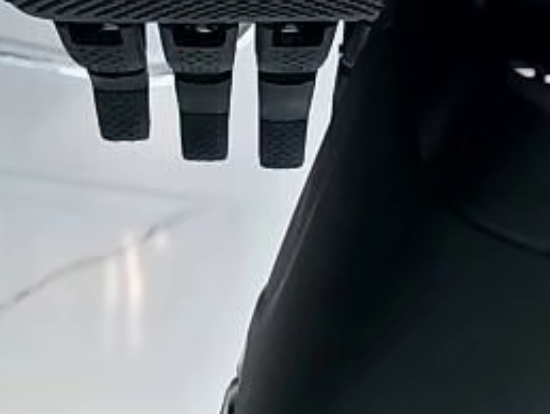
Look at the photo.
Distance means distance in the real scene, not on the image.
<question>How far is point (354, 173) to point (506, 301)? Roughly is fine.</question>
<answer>Roughly 18 mm in a straight line.</answer>
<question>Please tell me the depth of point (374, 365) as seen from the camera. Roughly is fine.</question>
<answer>It's roughly 70 mm from the lens.</answer>
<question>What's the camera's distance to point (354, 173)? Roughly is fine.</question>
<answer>65 mm or so.</answer>
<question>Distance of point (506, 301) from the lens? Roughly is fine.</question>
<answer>That's 63 mm.</answer>
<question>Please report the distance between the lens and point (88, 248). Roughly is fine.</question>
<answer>Roughly 694 mm from the viewpoint.</answer>
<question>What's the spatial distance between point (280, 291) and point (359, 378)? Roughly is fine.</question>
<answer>I get 15 mm.</answer>
